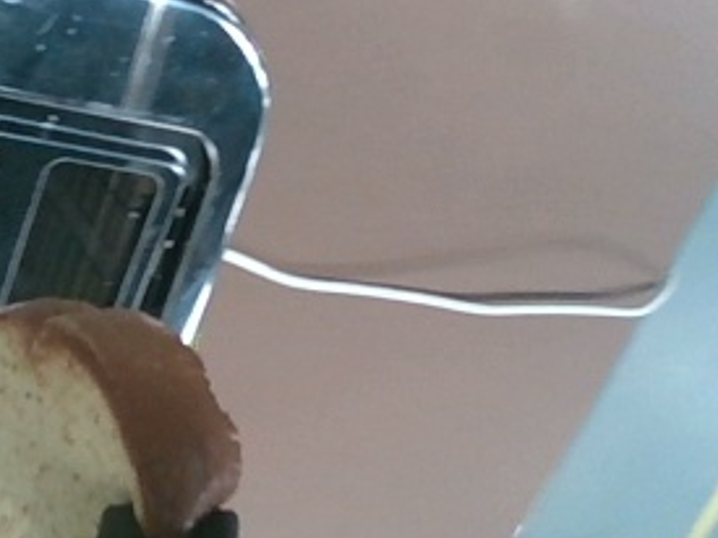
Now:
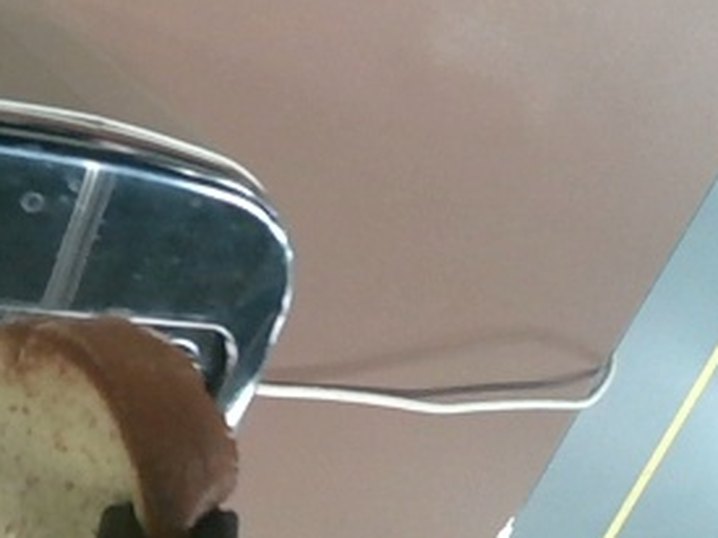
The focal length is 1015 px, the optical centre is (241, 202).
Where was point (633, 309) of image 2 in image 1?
[689, 221]
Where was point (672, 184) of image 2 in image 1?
out of view
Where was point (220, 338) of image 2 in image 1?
[199, 142]
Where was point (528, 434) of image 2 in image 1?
[584, 348]
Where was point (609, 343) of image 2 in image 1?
[666, 255]
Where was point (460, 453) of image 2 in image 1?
[513, 362]
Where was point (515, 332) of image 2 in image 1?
[563, 240]
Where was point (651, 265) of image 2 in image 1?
[706, 175]
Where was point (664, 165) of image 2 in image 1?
[713, 70]
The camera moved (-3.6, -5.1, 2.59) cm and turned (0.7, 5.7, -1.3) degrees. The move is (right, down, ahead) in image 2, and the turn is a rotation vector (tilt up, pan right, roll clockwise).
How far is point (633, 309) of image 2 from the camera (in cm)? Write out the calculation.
Same point in image 1: (689, 221)
Lens distortion: small
Corrected for the turn = (689, 221) rotated by (-0.7, -5.7, 1.3) degrees = (573, 241)
Shift in y = 241 - 309 = -68 px
Pixels from centre = 241 - 202 = 39 px
Depth = (focal length · move down - pixels from centre · move ahead) / shift = (1015 · (-5.1) - 39 · 2.59) / (-68) = (-5176.5 - 101.01) / (-68) = -5277.51 / (-68) = 77.6 cm
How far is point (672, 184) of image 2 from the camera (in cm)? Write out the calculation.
Same point in image 1: out of view, so can't triangulate
Estimated depth ≈ 71.3 cm
